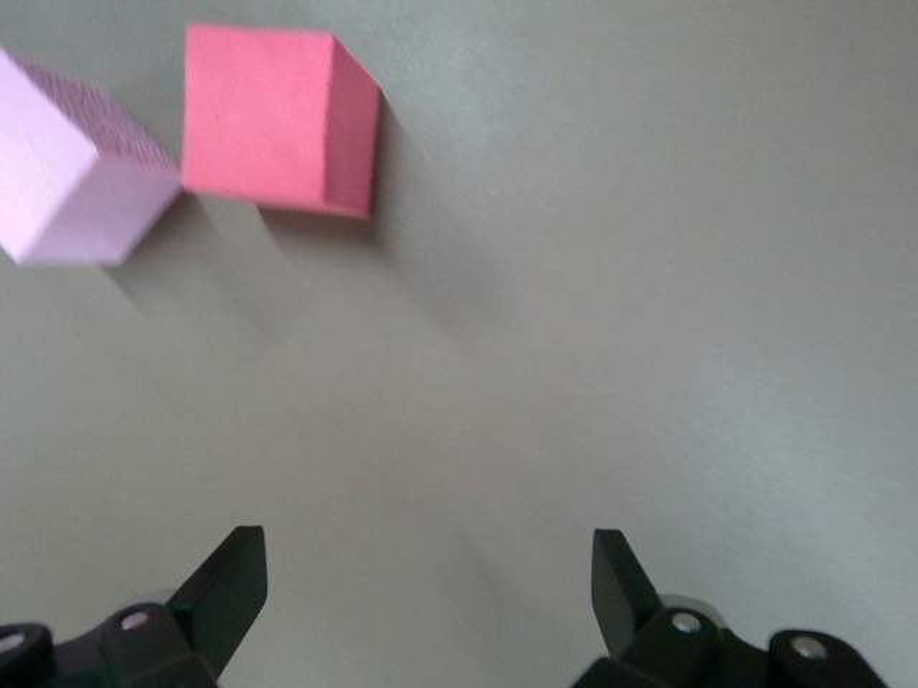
Question: Which direction in the camera image, right or left, would you advise sending the gripper so it ends up nearer the pink block at (72, 181)?
Answer: Left.

Question: Listing them right to left as the camera sees them, which should I name first, the pink block at (72, 181) or the red block at (274, 123)?
Answer: The red block.

